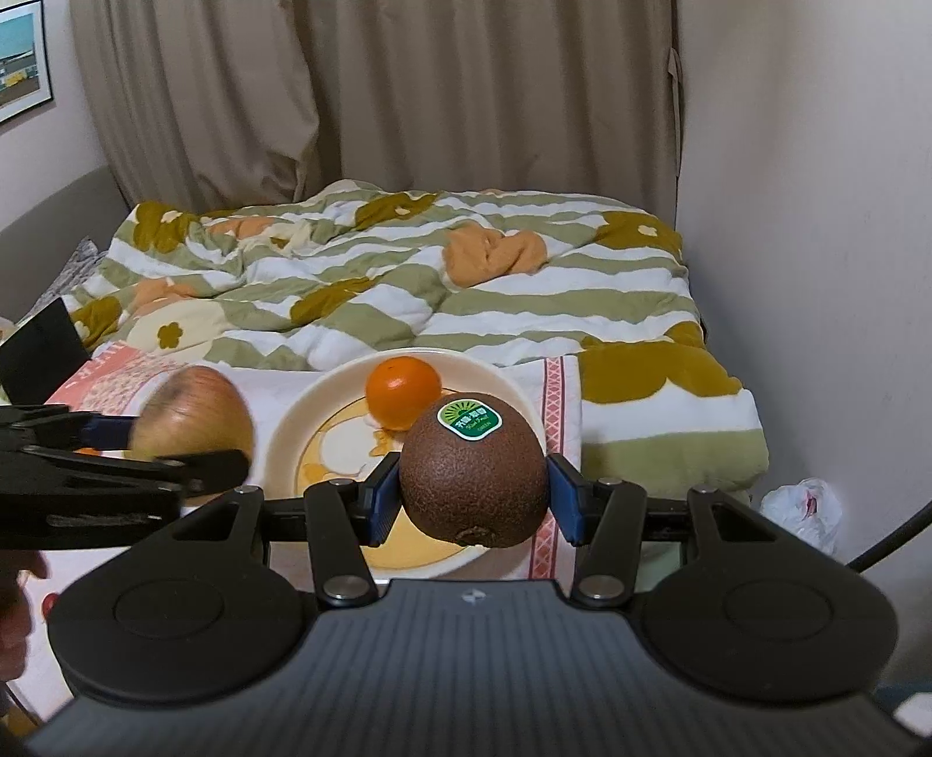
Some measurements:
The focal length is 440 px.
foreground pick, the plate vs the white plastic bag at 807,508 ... The plate.
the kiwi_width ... 4.4 cm.
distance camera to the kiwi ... 11.8 cm.
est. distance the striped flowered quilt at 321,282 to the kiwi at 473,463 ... 87.4 cm.
